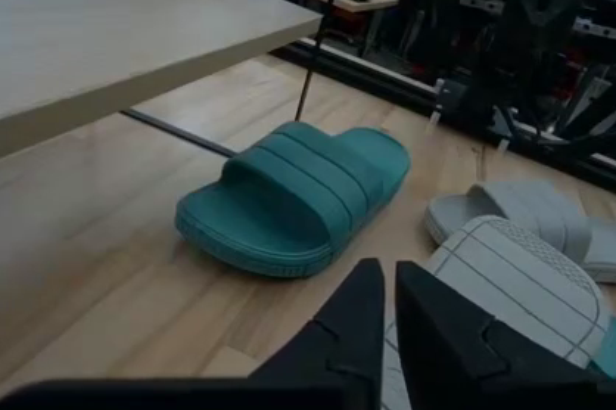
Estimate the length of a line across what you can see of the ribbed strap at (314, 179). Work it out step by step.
True size ≈ 10.0 cm
Endpoints: (254, 144), (368, 212)
Size in pixels = √((368 - 254)² + (212 - 144)²) = 133 px
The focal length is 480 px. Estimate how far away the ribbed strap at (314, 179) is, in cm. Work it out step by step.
Distance = focal length · true size / size in pixels = 480 · 10.0 / 133 = 36.1 cm
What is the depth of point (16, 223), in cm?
29.3
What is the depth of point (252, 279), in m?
0.32
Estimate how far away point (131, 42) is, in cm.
19.5
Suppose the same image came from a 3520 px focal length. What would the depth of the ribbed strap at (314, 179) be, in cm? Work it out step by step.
Distance = focal length · true size / size in pixels = 3520 · 10.0 / 133 = 264.7 cm
